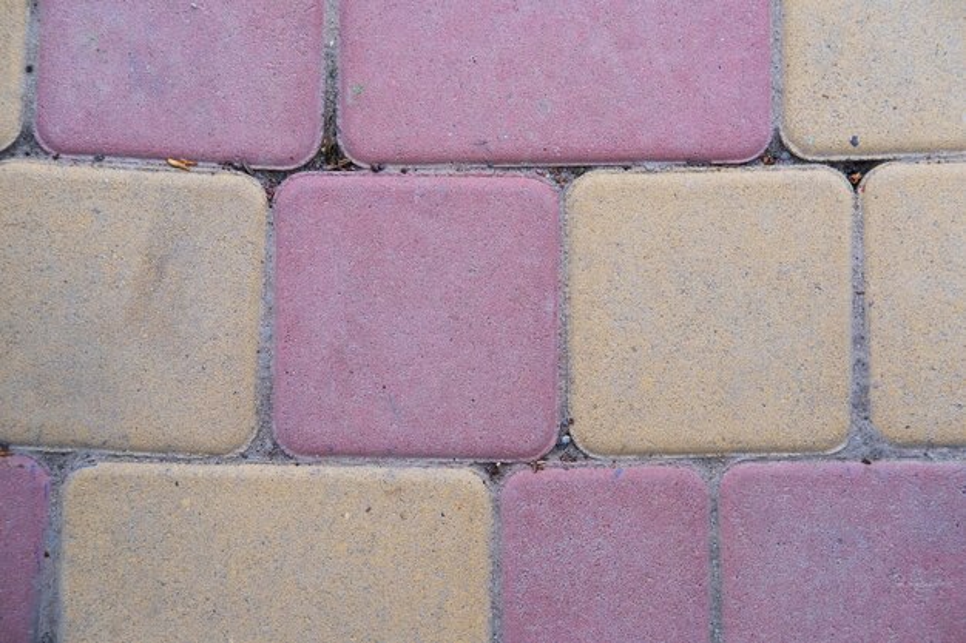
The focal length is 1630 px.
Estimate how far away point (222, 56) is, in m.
0.66
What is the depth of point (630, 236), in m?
0.66
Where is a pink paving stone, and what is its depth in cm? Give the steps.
Pixel: (415, 316)
Endpoints: (276, 208), (554, 421)
Size in the image = √((554 − 276)² + (421 − 208)²) = 350 px
Physical size ≈ 14.2 cm
Distance from the camera = focal length × physical size / size in the image = 1630 × 14.2 / 350 = 66.1 cm
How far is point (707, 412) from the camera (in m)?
0.66
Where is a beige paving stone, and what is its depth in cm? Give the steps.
Pixel: (710, 310)
Endpoints: (602, 455), (815, 168)
Size in the image = √((815 − 602)² + (455 − 168)²) = 357 px
Physical size ≈ 14.4 cm
Distance from the camera = focal length × physical size / size in the image = 1630 × 14.4 / 357 = 65.7 cm
